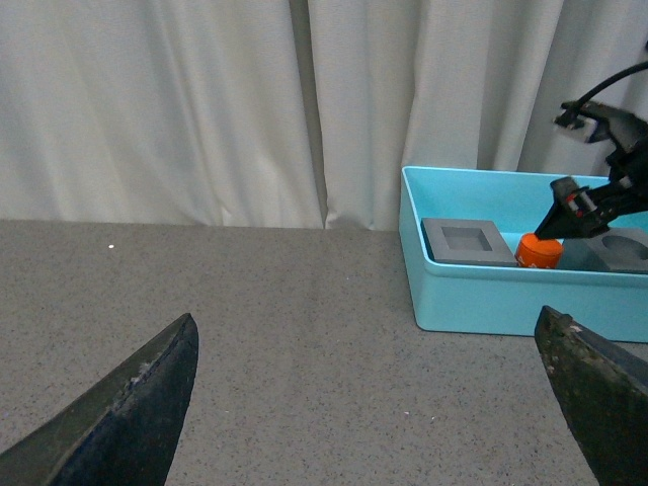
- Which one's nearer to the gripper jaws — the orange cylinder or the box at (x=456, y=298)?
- the box
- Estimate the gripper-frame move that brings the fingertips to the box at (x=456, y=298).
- right by 0.130 m, down by 0.189 m, forward by 0.263 m
